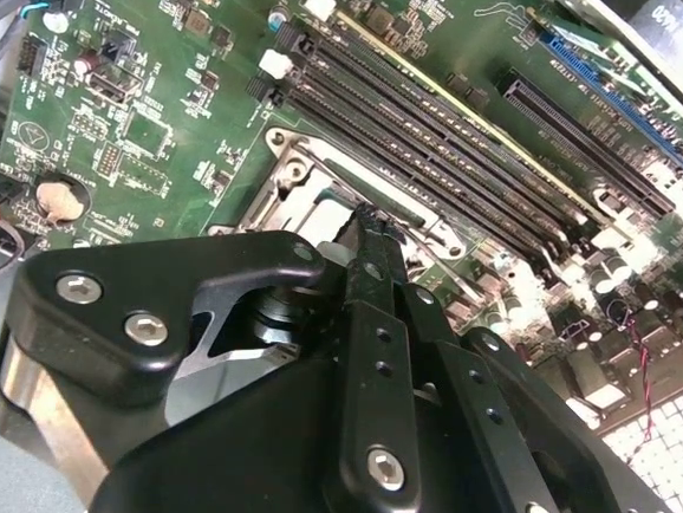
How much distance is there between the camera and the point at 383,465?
2.47 inches

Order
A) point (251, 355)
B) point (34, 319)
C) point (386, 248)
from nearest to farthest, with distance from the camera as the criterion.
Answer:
point (34, 319), point (251, 355), point (386, 248)

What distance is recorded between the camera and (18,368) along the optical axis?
7.0cm

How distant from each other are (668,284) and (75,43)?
0.900 feet

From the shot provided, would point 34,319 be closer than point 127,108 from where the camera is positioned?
Yes

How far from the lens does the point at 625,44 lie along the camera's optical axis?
0.103 m

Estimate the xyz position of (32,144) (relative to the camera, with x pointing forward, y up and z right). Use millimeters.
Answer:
(195, 47, -130)

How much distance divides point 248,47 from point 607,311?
0.196 m

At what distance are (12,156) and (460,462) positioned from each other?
21.7cm

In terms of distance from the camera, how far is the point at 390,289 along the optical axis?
11.7 centimetres

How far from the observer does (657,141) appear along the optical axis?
0.587 feet

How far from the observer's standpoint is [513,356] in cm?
11.5

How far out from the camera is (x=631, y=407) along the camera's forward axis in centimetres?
22.8

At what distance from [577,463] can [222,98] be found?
0.537 feet

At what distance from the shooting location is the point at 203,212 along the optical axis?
21.1 cm

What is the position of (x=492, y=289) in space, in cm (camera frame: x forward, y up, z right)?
(22.2, -1.5, 7.1)

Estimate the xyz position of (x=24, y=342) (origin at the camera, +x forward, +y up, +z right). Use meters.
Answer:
(0.067, -0.013, -0.046)

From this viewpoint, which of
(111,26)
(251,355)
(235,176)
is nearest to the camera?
(251,355)

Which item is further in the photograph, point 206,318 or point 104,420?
point 206,318

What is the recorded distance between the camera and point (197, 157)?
19.5 centimetres

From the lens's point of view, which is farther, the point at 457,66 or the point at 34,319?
the point at 457,66

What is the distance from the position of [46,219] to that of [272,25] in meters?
0.143
